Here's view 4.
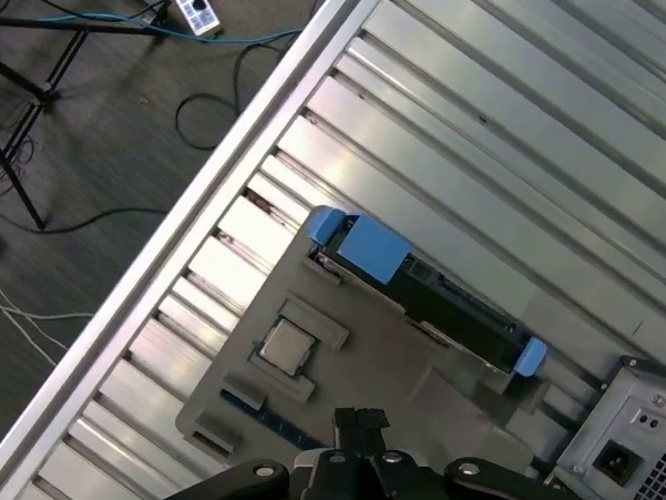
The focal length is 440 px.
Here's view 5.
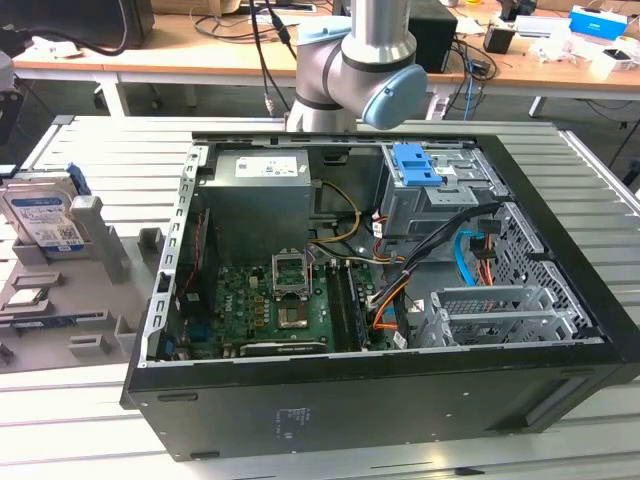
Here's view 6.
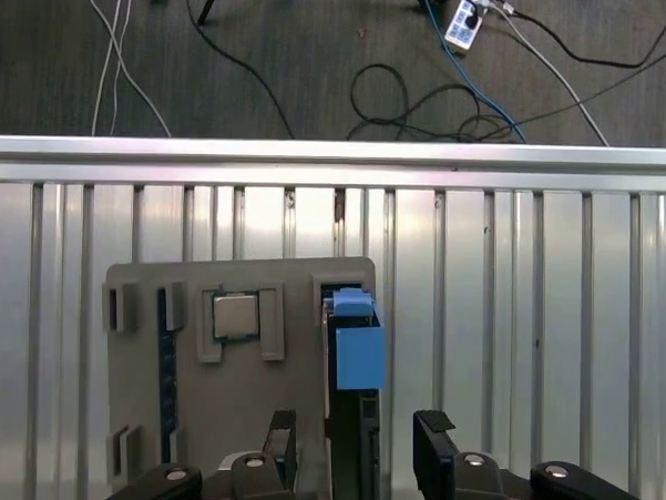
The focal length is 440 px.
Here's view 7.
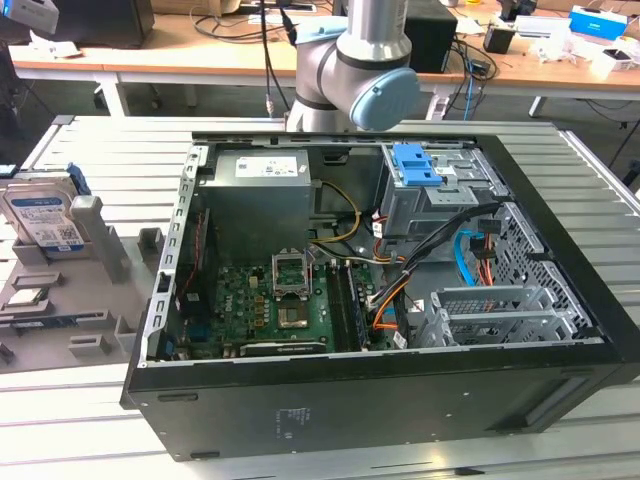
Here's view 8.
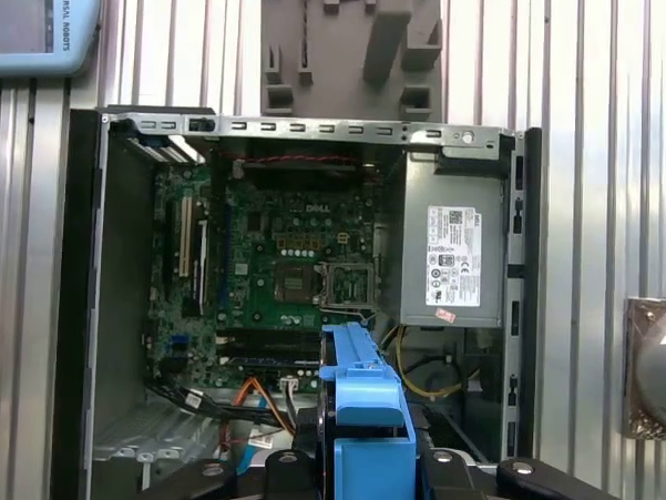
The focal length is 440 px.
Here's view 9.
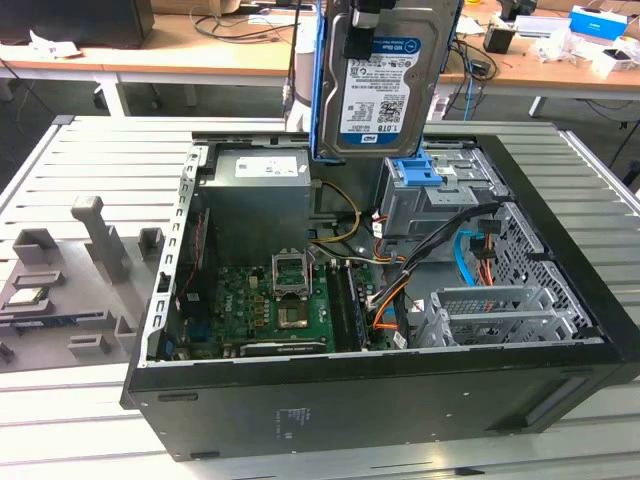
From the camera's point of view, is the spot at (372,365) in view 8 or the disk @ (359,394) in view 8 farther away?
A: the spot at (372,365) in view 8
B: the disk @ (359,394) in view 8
A: the spot at (372,365) in view 8
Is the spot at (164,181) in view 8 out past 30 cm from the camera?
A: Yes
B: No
A: Yes
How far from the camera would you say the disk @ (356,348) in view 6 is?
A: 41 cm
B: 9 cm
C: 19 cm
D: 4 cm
C: 19 cm
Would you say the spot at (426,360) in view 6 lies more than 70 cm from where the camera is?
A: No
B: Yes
A: No
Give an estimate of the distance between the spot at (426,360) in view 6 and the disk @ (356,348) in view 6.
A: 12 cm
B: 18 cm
B: 18 cm
